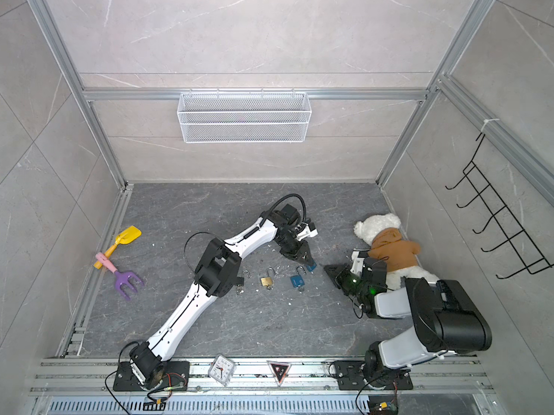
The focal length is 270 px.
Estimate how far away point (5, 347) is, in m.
0.65
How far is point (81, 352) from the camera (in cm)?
79.5
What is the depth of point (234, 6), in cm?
75.2
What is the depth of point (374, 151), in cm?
115.1
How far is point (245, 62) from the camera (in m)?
0.87
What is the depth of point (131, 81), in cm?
91.1
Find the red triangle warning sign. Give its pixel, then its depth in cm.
(280, 370), 75.3 cm
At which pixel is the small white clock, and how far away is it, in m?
(221, 370), 0.745 m
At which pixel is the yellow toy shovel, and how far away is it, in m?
(132, 233), 1.060 m
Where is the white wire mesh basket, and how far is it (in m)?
(198, 122), 0.955 m
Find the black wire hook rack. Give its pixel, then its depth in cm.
(534, 261), 59.2 cm
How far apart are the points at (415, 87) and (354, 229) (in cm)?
53.4
